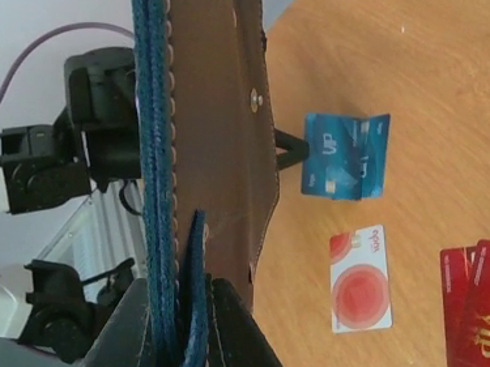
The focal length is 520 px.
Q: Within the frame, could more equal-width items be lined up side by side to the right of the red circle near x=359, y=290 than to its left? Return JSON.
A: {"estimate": "no"}
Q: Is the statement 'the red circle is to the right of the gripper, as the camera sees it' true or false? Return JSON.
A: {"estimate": "true"}
